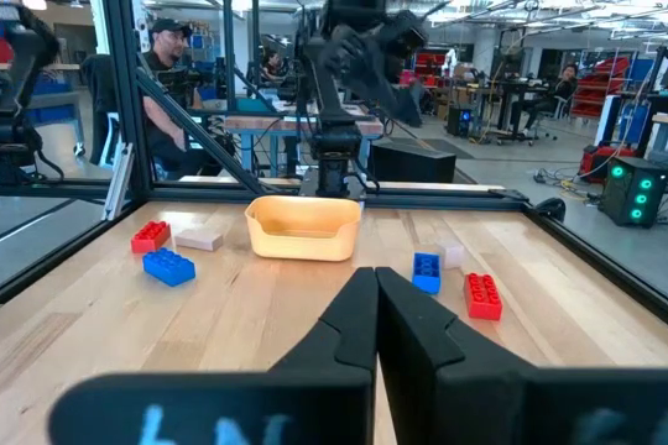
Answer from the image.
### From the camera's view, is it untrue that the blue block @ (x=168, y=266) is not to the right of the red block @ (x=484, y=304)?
no

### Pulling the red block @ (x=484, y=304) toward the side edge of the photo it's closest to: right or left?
right

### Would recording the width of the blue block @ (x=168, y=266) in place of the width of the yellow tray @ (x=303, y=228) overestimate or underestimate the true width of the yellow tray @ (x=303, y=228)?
underestimate

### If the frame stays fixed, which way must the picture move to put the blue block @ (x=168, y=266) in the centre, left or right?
right

